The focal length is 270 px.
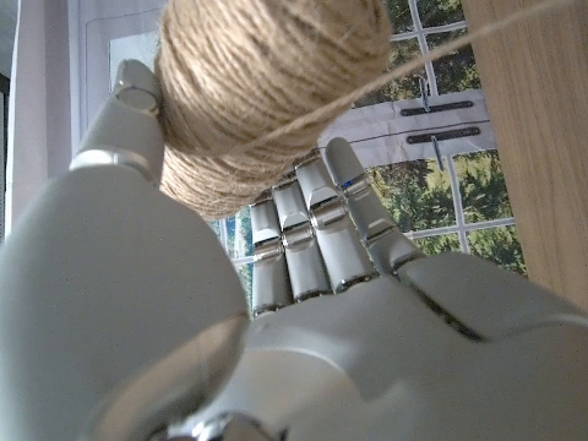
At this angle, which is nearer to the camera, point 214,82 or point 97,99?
point 214,82

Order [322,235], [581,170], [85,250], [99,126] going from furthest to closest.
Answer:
1. [581,170]
2. [322,235]
3. [99,126]
4. [85,250]

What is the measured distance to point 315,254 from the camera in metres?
0.118

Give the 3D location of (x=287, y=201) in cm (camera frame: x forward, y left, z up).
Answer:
(13.4, 0.4, 0.8)

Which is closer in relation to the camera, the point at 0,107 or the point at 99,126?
the point at 99,126

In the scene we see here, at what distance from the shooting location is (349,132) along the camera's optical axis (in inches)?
19.57

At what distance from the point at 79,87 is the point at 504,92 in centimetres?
76.8

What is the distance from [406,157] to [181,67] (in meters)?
0.469

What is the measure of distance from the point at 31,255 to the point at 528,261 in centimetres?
59.8

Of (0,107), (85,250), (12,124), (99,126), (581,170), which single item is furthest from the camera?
(0,107)

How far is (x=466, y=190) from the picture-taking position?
19.34 inches

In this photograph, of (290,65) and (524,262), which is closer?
(290,65)

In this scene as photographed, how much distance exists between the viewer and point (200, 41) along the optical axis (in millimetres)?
78

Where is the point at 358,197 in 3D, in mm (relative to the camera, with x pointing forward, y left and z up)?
(125, -28, 9)

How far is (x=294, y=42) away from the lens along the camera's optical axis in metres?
0.074

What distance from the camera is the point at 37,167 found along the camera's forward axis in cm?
47.9

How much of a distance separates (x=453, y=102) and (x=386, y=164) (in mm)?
157

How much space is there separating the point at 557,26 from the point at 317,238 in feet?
1.544

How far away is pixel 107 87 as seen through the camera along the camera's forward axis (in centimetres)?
51.5

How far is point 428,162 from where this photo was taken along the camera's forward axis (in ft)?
1.621

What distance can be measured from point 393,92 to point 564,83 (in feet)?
0.687

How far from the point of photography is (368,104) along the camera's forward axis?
50.5cm

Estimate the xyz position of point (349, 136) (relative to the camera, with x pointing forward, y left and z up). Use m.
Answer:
(0.496, -0.094, 0.134)
